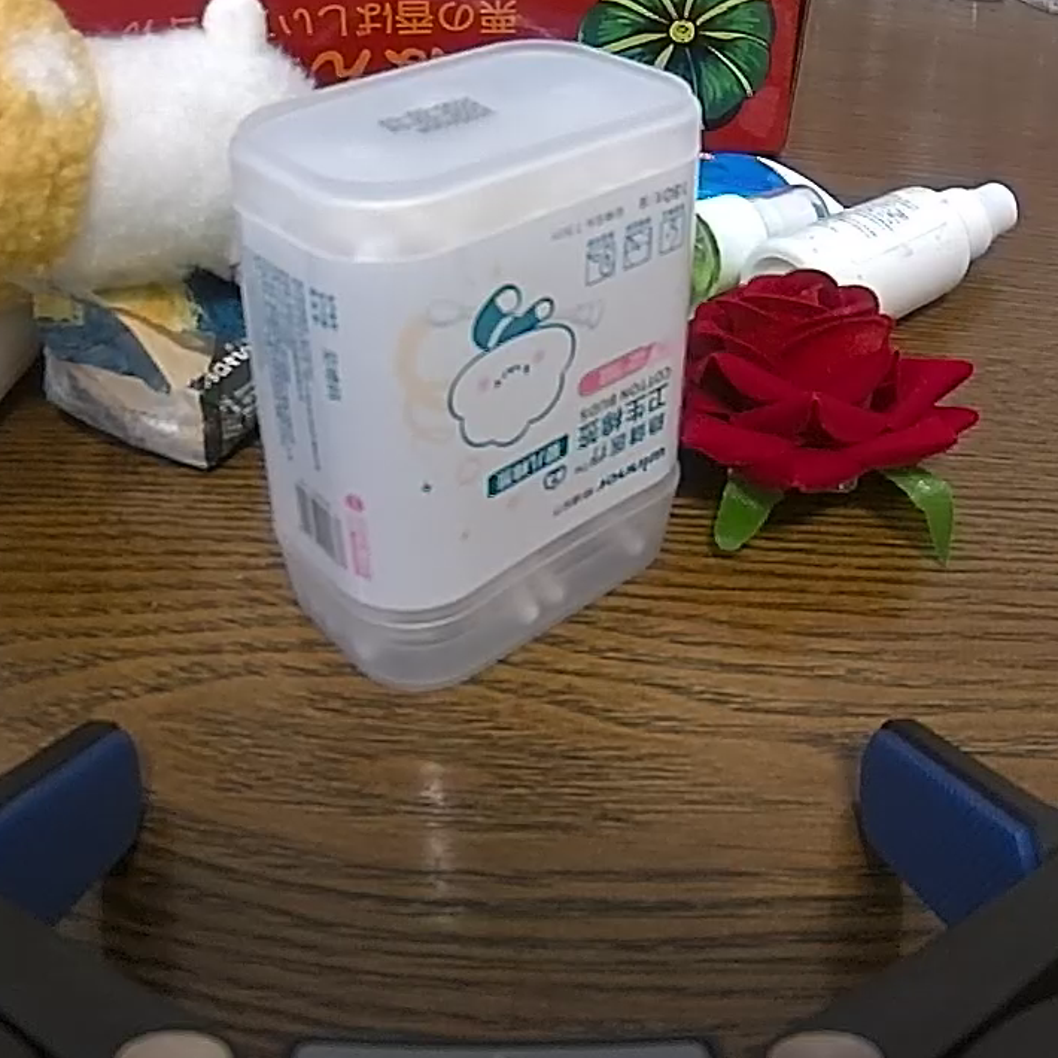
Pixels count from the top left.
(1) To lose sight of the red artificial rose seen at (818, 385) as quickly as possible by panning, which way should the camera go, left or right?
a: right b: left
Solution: b
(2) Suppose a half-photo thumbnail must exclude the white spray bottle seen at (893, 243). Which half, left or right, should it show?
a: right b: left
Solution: b
